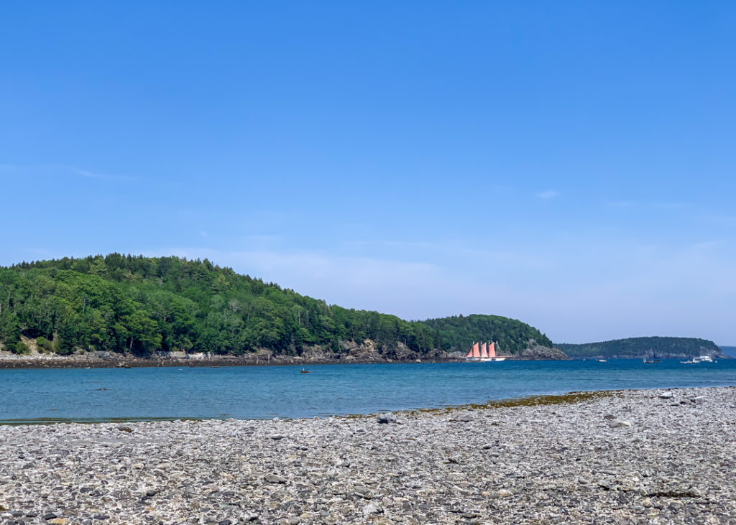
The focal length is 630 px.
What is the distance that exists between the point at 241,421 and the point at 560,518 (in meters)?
22.3

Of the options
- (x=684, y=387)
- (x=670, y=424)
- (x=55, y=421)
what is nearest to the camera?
(x=670, y=424)

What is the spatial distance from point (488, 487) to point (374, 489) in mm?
2821

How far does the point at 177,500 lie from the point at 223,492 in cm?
119

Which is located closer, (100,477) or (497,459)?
(100,477)

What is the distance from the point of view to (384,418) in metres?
31.2

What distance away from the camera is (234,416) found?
128 ft

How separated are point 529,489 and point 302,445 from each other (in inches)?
357

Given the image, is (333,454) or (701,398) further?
(701,398)

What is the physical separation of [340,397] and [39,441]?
3598 cm

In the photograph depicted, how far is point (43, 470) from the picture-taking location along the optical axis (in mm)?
16016

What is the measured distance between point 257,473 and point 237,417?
74.8ft

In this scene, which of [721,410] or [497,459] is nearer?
[497,459]

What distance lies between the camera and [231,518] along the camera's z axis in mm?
12656

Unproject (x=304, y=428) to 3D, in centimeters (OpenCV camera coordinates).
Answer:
(-289, 754, 2870)

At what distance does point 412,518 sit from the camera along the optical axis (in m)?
12.8

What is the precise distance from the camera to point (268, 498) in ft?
46.6

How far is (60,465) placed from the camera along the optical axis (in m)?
16.8

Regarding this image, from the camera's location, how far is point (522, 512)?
517 inches

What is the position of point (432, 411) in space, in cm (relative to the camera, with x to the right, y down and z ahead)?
(399, 927, 3922)

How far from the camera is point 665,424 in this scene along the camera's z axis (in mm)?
30062

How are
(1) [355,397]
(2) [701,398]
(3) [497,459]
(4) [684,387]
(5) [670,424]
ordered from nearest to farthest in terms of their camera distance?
(3) [497,459] < (5) [670,424] < (2) [701,398] < (1) [355,397] < (4) [684,387]

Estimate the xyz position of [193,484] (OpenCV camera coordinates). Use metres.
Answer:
(-4.19, 5.34, 15.20)
